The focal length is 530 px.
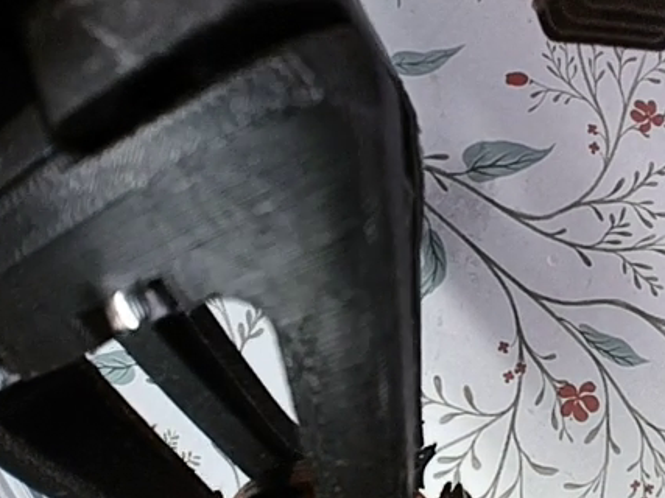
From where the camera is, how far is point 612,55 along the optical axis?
6.54 inches

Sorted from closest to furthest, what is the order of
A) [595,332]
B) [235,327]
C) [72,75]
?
[72,75]
[595,332]
[235,327]

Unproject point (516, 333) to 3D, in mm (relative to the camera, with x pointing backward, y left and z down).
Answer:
(-172, -62, 29)

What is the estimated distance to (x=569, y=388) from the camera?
0.548 ft

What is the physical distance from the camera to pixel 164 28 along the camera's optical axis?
0.090ft

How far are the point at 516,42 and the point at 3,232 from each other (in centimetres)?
18.2

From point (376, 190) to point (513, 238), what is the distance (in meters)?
0.15

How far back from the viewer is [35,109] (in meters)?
0.03

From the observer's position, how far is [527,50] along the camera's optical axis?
173 millimetres

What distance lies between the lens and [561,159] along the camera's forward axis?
0.17 meters

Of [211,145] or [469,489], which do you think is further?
[469,489]

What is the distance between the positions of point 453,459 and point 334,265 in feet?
0.53

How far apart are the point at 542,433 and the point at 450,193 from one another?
0.295 ft

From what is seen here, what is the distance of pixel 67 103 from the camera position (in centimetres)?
3.0

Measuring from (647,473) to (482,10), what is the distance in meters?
0.18

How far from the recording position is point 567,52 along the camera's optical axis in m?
0.17

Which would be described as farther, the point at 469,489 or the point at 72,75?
the point at 469,489

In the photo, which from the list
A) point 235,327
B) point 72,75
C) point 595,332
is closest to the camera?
point 72,75

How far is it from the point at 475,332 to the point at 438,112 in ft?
0.25

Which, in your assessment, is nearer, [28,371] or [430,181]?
[28,371]

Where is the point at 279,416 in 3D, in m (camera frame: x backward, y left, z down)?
(-0.093, 0.010, 0.030)

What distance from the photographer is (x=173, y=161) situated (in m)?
0.03

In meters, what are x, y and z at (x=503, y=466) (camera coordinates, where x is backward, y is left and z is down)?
(-0.171, -0.061, 0.077)
